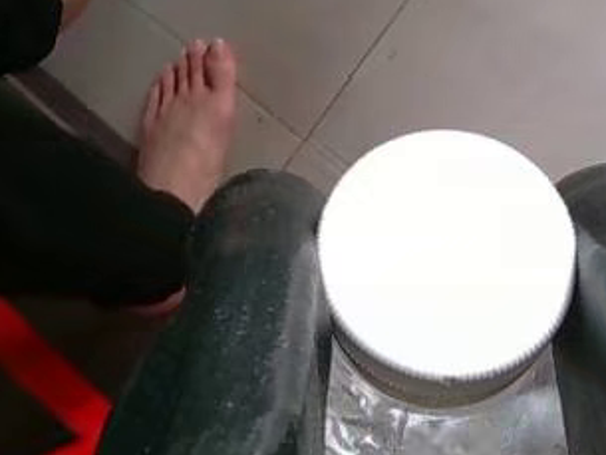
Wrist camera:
[request] What distance is the spot at pixel 255,277 from the camera at?
[A] 46 mm [B] 18 mm [C] 73 mm [D] 29 mm
[reply] [C] 73 mm
[request] What distance is the spot at pixel 181,187 from the camera at?
[A] 321 mm [B] 652 mm [C] 158 mm
[reply] [B] 652 mm
[request] What distance is the spot at pixel 537,189 from the camera at?
[A] 125 mm [B] 83 mm [C] 37 mm [D] 56 mm
[reply] [B] 83 mm
[request] What distance is the spot at pixel 261,155 from the camera at?
[A] 1285 mm [B] 704 mm [C] 4278 mm [D] 2345 mm
[reply] [B] 704 mm
[request] What distance is the spot at pixel 334,295 from the camera at?
[A] 25 mm [B] 146 mm [C] 81 mm [D] 45 mm
[reply] [C] 81 mm
[request] What distance is the spot at pixel 587,56 from the camera at?
[A] 605 mm [B] 282 mm
[reply] [A] 605 mm
